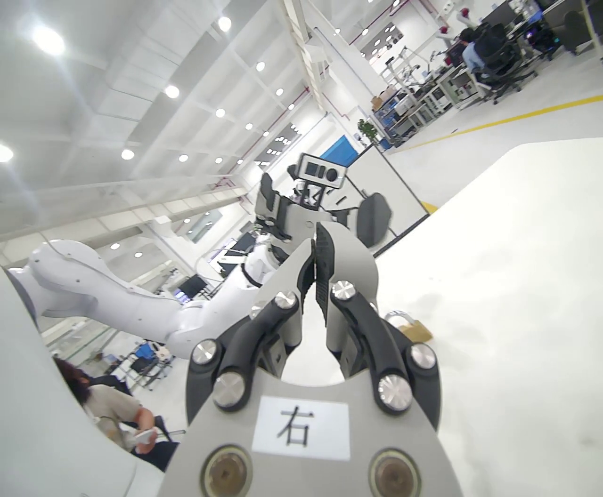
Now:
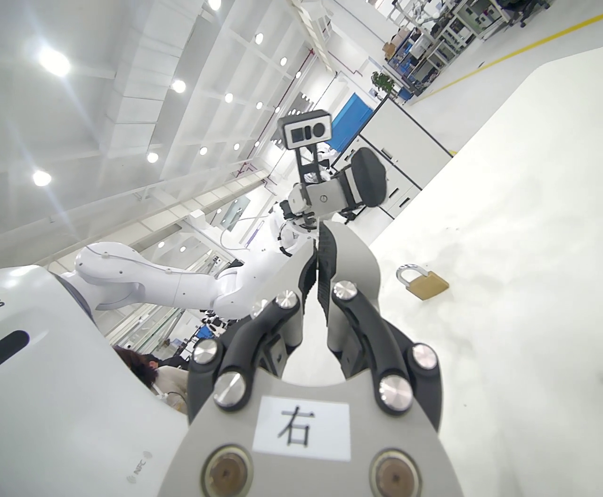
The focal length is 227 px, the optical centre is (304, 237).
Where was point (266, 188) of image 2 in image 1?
[241, 206]
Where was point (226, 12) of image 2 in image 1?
[233, 36]
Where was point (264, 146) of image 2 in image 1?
[246, 165]
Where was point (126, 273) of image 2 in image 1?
[84, 283]
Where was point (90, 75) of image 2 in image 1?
[82, 61]
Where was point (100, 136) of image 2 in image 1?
[77, 122]
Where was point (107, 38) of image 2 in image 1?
[109, 29]
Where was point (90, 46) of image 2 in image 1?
[89, 32]
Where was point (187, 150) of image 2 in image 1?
[166, 154]
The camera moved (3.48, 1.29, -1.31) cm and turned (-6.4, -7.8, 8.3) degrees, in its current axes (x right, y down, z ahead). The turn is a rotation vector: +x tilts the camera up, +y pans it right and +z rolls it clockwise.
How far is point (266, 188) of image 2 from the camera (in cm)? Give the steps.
Same point in image 1: (241, 206)
Lens distortion: small
With the camera's turn undone = (241, 206) rotated by (6.4, 7.8, -8.3) degrees = (267, 188)
Shift in x = 267 - 266 = 1 px, too small to triangulate
Estimated depth ≈ 576.4 cm
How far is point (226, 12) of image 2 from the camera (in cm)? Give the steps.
Same point in image 1: (233, 36)
Lens distortion: too large to triangulate
Estimated depth ≈ 305.3 cm
